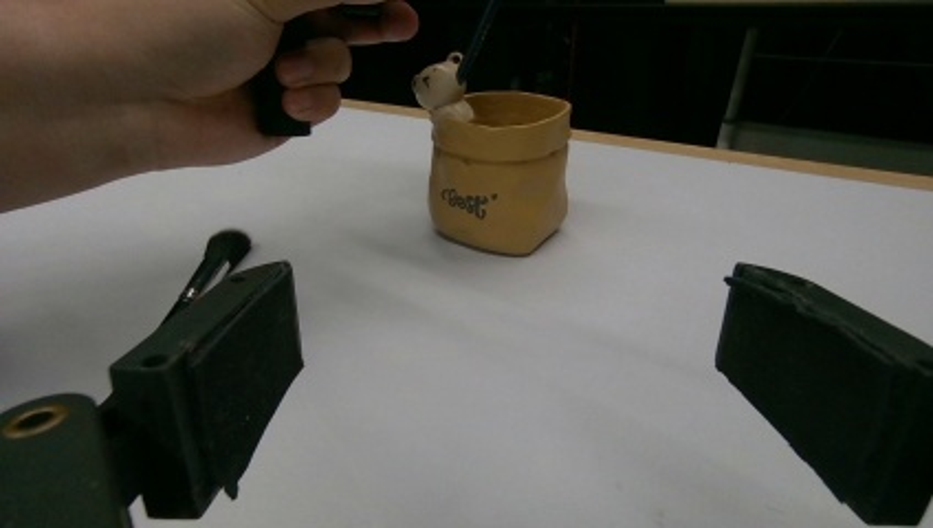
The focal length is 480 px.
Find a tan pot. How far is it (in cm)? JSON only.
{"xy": [500, 170], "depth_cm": 25.3}
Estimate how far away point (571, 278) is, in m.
0.260
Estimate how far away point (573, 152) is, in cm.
43.5
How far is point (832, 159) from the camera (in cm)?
138.4
